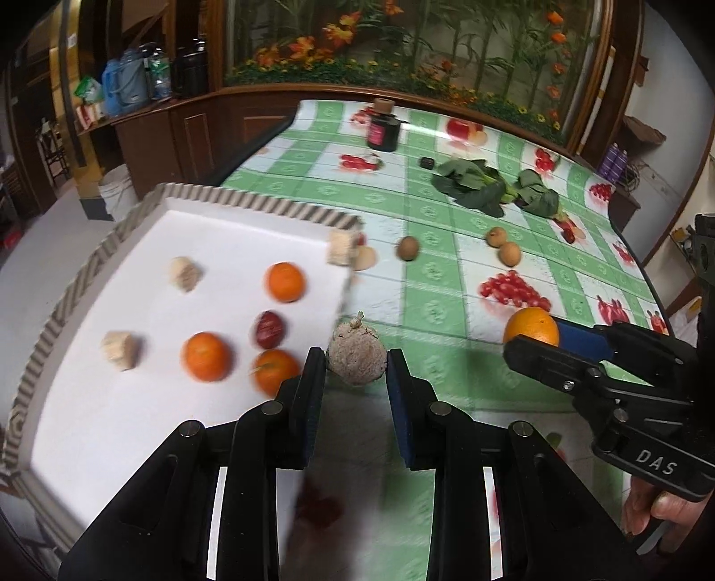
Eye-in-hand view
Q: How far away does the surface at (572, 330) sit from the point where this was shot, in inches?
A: 4.8 in
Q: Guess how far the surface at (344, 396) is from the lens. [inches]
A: 6.7 in
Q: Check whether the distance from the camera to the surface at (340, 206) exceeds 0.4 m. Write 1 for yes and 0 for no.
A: 0
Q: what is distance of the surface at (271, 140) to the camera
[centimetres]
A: 41.9 cm
